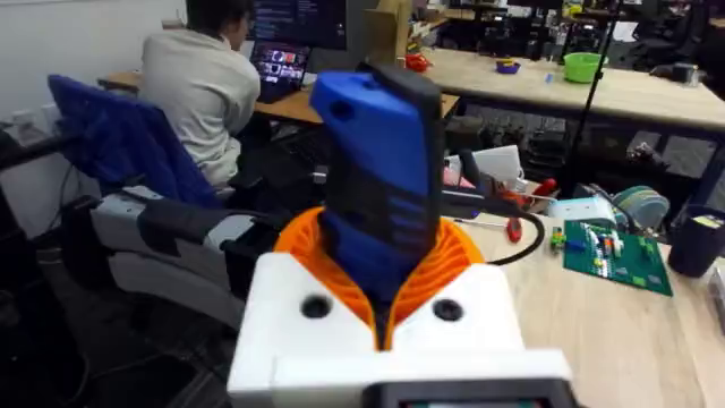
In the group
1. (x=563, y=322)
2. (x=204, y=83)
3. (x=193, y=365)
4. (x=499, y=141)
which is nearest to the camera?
(x=563, y=322)

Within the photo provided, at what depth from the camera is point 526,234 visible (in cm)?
79.8

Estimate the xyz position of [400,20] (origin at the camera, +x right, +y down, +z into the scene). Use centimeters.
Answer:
(18.0, -97.2, 227.2)

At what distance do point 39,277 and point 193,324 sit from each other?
63.1 cm

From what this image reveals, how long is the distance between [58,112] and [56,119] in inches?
1.28

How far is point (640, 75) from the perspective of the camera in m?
2.48

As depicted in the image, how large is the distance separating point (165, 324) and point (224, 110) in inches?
34.67

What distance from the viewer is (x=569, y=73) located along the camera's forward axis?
2252 millimetres

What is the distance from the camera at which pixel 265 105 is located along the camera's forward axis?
1702 mm

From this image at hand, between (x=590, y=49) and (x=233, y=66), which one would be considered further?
(x=590, y=49)

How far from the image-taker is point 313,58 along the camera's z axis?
1.98 m

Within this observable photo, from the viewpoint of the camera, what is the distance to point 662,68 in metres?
2.51

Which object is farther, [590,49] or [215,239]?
[590,49]

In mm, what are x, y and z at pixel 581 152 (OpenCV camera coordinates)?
(1167, -249, 2258)

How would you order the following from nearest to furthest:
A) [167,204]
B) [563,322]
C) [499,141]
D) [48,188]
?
[167,204], [563,322], [48,188], [499,141]

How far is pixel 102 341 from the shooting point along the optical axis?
5.201ft

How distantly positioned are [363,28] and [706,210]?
180.4 cm

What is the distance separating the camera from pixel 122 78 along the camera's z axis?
77.34 inches

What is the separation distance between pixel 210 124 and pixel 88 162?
37.2 centimetres

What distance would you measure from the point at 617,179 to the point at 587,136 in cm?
48.7

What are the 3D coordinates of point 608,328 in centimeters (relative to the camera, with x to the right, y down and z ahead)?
(34.5, 18.6, 59.2)

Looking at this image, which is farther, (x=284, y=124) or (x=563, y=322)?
(x=284, y=124)

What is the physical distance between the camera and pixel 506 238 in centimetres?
78.7
